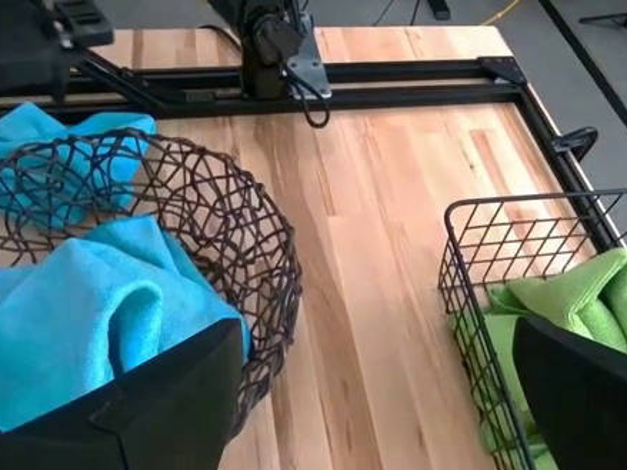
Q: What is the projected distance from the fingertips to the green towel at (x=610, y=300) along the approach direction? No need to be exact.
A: 21 cm
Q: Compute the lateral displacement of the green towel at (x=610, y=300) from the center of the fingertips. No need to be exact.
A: Right 18 cm
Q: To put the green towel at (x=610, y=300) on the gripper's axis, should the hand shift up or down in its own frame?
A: Down
